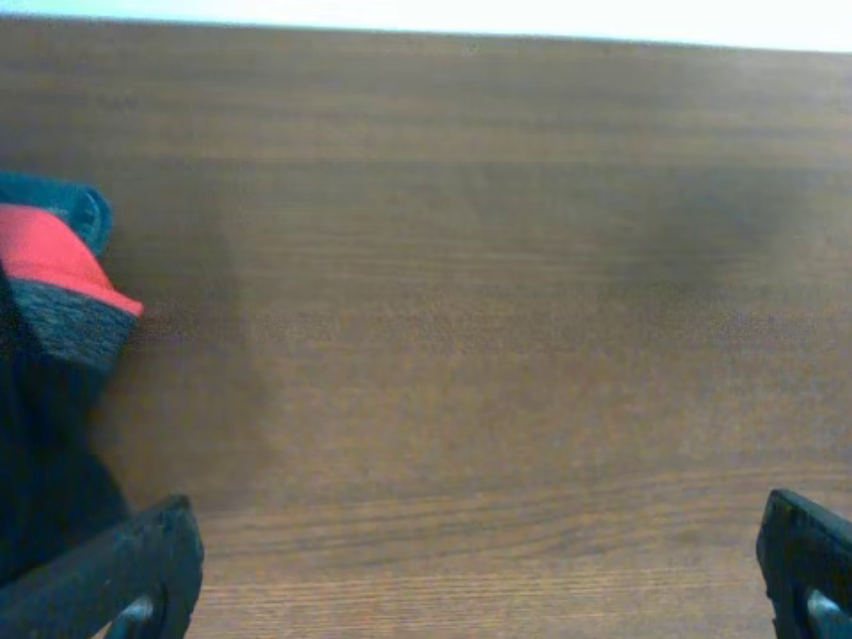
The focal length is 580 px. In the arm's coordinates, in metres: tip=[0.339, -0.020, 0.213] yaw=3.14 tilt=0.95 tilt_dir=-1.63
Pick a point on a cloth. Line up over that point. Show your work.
Cloth: at (70, 201)
Spot straight below the gripper: (445, 596)
Offset right in the picture ~ -0.232 m
Offset up in the picture ~ 0.206 m
Picture right, in the arm's axes = (cos(yaw), sin(yaw)) = (cos(3.14), sin(3.14)) = (-1.000, 0.002)
Picture up, in the arm's axes = (-sin(yaw), cos(yaw)) = (-0.002, -1.000)
Move = offset right * picture right + offset up * picture up = -0.232 * (-1.000, 0.002) + 0.206 * (-0.002, -1.000) = (0.232, -0.206) m
New position = tip + move = (0.339, -0.020) + (0.232, -0.206) = (0.571, -0.226) m
Length of the move = sqrt(0.232**2 + (-0.206)**2) = 0.310 m
Lined up before the move (within 0.02 m)? 0.310 >= 0.02, so no
